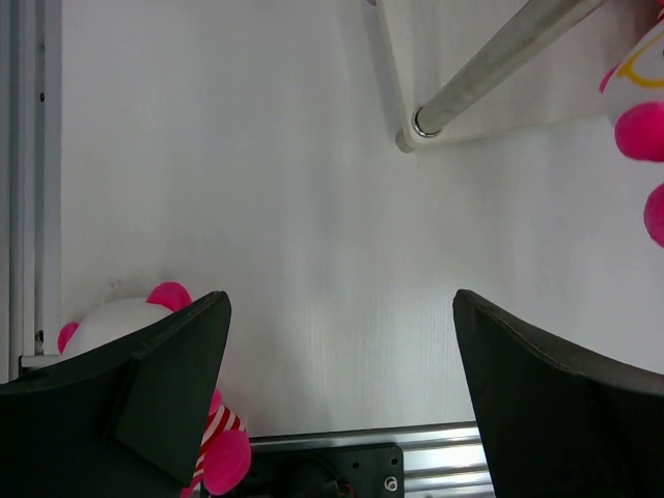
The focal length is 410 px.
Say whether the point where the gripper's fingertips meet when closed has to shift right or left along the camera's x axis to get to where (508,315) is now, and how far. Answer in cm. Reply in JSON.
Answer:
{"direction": "right", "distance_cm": 4.7}

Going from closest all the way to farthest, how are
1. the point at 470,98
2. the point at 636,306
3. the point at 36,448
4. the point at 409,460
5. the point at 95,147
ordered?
the point at 36,448 < the point at 470,98 < the point at 95,147 < the point at 409,460 < the point at 636,306

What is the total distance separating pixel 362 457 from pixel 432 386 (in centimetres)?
10.1

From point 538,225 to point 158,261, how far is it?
40.5cm

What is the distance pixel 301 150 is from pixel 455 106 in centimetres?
16.7

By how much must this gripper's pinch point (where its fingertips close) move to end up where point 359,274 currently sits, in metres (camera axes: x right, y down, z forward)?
(0.022, 0.006, 0.270)

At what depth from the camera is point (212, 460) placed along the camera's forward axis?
33.0cm

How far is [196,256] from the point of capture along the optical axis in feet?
1.296

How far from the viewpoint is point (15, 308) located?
1.264 ft

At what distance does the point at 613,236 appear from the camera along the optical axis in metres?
0.465

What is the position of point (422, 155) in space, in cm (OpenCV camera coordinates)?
(9.1, -10.1, 43.2)

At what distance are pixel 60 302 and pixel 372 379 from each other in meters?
0.311

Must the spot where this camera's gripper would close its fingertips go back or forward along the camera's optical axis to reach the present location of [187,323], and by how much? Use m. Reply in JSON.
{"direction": "back", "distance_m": 0.039}

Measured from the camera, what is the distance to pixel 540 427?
8.3cm

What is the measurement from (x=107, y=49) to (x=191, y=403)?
404 mm

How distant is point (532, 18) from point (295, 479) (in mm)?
390

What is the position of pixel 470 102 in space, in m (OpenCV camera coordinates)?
(0.096, -0.106, 0.291)

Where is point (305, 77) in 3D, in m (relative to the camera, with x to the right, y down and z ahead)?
(-0.033, -0.177, 0.414)

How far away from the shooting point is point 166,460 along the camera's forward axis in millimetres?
97

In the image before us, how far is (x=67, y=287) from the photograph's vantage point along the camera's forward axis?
37.6cm

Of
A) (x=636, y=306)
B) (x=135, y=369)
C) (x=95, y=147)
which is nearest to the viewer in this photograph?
(x=135, y=369)

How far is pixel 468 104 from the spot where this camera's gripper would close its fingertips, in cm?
21.3

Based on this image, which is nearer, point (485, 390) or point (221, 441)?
point (485, 390)

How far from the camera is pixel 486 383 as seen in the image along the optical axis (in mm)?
115

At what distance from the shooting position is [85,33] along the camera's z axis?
0.383 metres

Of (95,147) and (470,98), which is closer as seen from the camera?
(470,98)

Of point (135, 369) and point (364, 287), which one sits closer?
point (135, 369)
